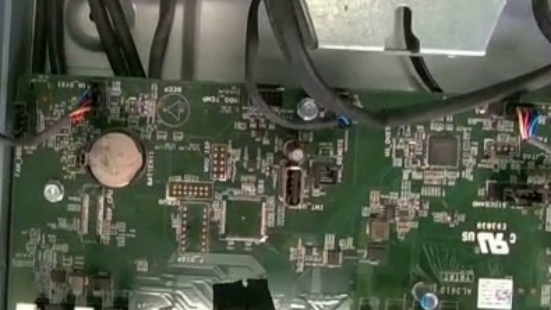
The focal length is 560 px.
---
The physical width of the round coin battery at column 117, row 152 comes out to 0.021 meters.
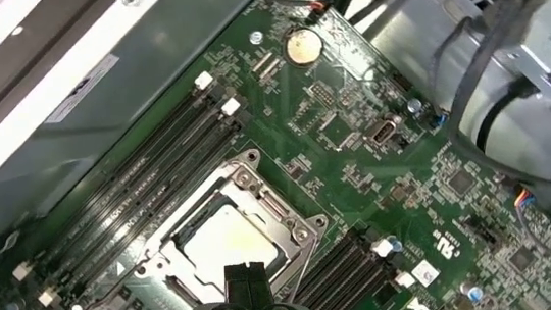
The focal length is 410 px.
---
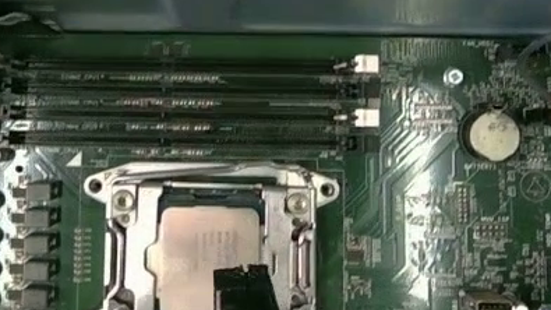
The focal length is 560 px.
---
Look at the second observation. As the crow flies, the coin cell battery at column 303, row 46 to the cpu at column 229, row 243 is 0.120 meters.
